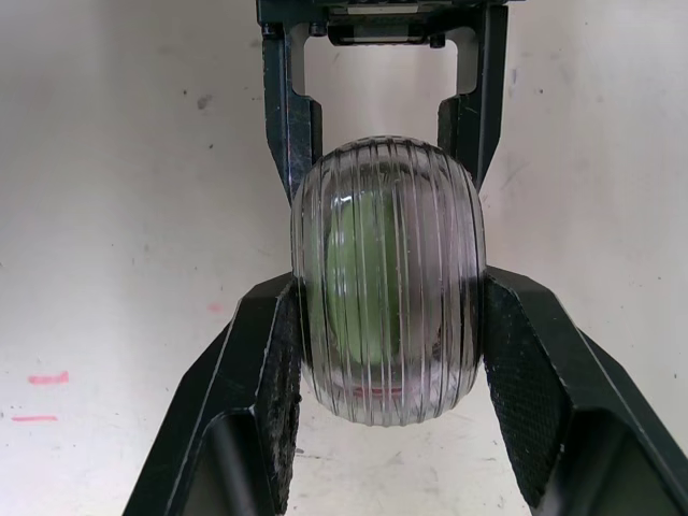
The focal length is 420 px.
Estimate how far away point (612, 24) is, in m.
0.19
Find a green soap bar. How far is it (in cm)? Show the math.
Position in the image: (361, 244)
Endpoints: (362, 194), (362, 362)
Apparent span = 362 - 194 = 168 px
Physical span ~ 3.5 cm
Depth = focal length * physical span / apparent span = 420 * 3.5 / 168 = 8.8 cm
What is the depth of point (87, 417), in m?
0.20
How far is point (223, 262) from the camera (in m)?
0.20
